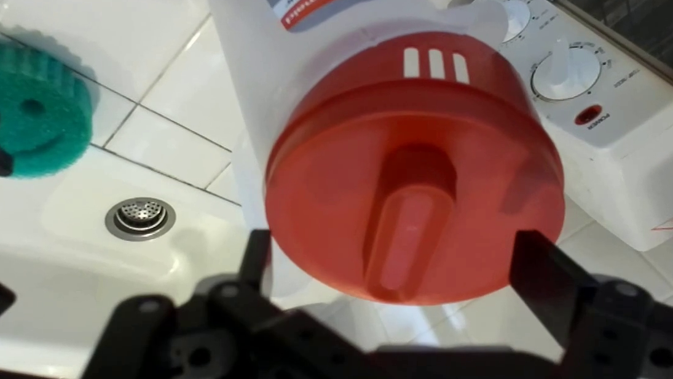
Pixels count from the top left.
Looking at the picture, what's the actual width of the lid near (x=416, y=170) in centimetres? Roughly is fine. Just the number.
11
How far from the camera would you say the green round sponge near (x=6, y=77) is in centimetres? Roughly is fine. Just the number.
30
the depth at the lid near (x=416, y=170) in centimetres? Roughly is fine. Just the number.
16
